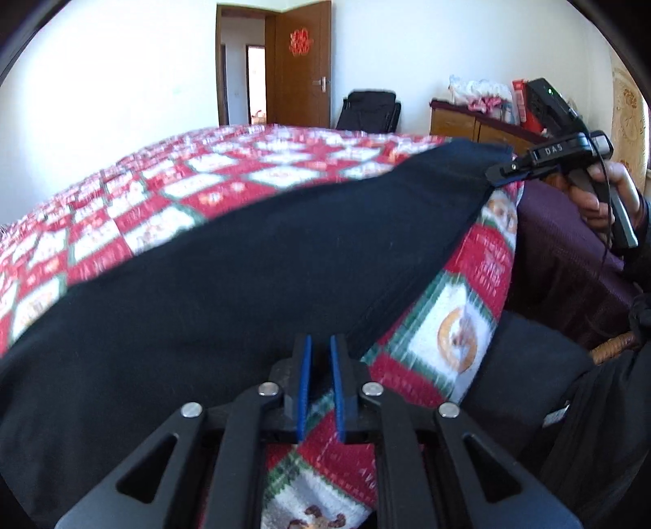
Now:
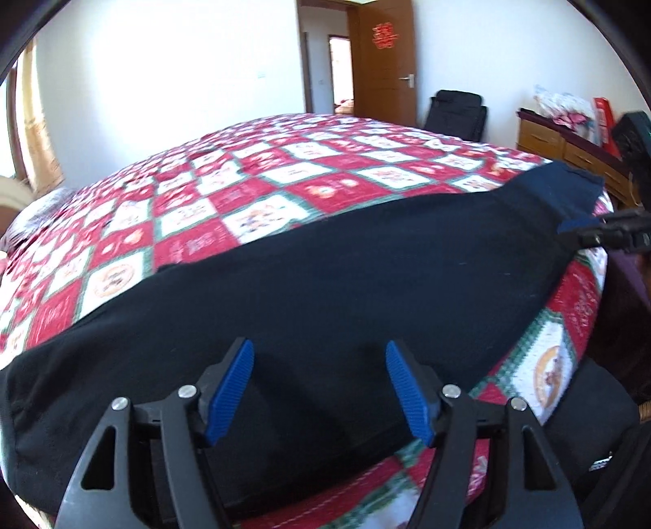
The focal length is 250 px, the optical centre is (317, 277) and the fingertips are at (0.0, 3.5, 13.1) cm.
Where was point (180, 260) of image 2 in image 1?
[87, 280]
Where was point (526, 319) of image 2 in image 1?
[420, 284]
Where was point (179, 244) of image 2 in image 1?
[88, 266]
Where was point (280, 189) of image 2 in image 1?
[176, 202]
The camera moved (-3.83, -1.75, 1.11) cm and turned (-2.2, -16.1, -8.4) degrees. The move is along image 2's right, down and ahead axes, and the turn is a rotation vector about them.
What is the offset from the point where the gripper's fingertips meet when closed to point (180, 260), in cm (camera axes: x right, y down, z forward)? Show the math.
In image 1: (87, 280)
Lens distortion: too large to triangulate
Depth ≈ 20.5 cm
Right of the camera ≈ -12.7 cm
Down from the camera ≈ -1.6 cm
From the fingertips = (right, down, depth) - fingertips = (-12.7, -1.6, 20.5) - (0.0, 3.5, 13.1) = (-12.7, -5.1, 7.4) cm
Between the fingers? no
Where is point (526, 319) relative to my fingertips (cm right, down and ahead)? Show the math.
In image 1: (420, 284)
Lens distortion: too large to triangulate
Depth ≈ 13.6 cm
Right of the camera ≈ 15.7 cm
Down from the camera ≈ 3.1 cm
From the fingertips = (right, down, depth) - fingertips = (15.7, 3.1, 13.6) - (0.0, 3.5, 13.1) = (15.7, -0.4, 0.5) cm
Between the fingers? no
